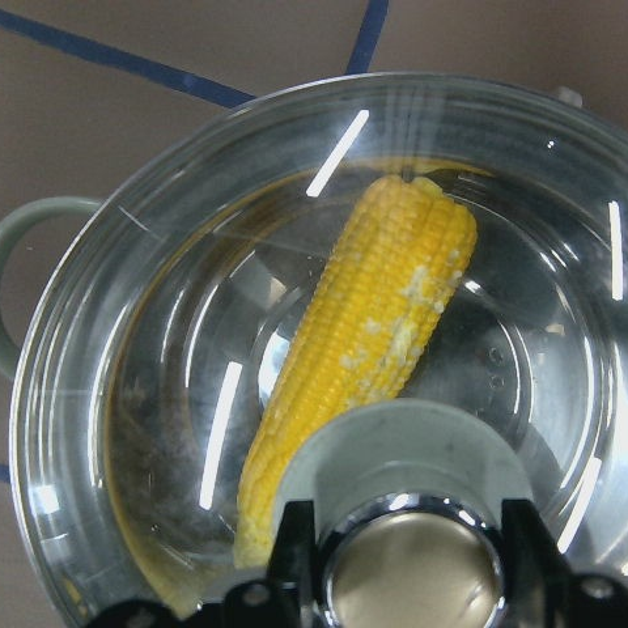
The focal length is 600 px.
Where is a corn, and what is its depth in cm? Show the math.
Position in the image: (399, 261)
Endpoints: (240, 565), (437, 186)
Apparent size = √((437 - 240)² + (565 - 186)²) = 427 px
True size ≈ 17.1 cm
Depth = focal length × true size / apparent size = 600 × 17.1 / 427 = 24.0 cm
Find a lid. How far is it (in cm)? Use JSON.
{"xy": [602, 334], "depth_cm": 24.8}
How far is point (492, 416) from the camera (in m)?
0.286
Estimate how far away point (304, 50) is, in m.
0.302
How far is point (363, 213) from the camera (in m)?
0.222
